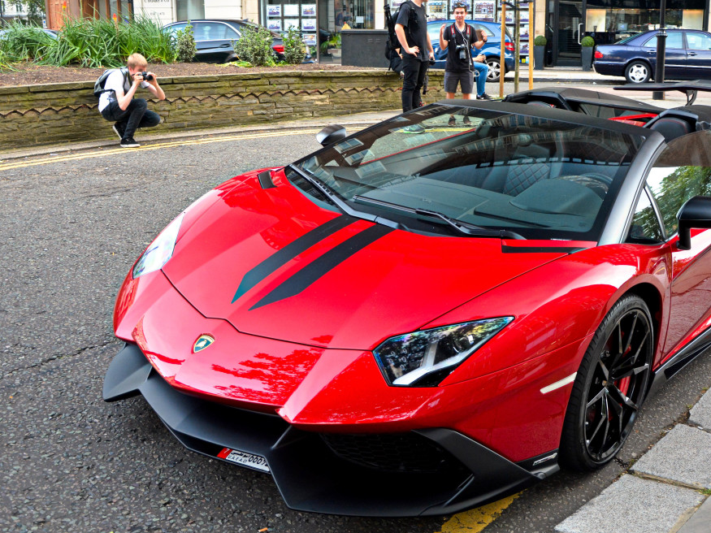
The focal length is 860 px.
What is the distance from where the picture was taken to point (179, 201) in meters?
7.16

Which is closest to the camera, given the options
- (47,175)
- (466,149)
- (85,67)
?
(466,149)

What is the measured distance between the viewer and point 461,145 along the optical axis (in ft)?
12.5

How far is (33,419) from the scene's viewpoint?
132 inches

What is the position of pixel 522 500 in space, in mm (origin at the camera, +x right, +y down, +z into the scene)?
(574, 808, 2925)

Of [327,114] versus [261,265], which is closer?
[261,265]

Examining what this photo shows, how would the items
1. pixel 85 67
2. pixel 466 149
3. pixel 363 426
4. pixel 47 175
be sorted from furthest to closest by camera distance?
pixel 85 67, pixel 47 175, pixel 466 149, pixel 363 426

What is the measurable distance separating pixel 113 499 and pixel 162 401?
37cm

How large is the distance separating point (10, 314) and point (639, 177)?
10.4ft

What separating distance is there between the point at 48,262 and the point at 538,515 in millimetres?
3723

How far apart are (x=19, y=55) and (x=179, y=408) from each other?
11.9m

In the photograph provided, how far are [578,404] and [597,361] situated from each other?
0.17 metres

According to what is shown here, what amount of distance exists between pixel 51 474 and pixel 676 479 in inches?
84.8

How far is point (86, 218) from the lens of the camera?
21.7ft

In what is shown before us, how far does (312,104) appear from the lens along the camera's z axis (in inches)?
518

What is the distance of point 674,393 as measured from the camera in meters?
3.79

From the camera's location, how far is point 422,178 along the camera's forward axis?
3641mm

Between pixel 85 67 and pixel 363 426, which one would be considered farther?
pixel 85 67

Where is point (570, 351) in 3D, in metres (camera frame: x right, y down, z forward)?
(0.69, 0.27, 2.72)

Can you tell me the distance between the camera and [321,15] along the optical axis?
3330 centimetres

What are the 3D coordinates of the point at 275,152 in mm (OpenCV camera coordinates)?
(-900, -1284, 9693)

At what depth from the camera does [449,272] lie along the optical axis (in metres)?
2.82

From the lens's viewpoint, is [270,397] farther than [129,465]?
No
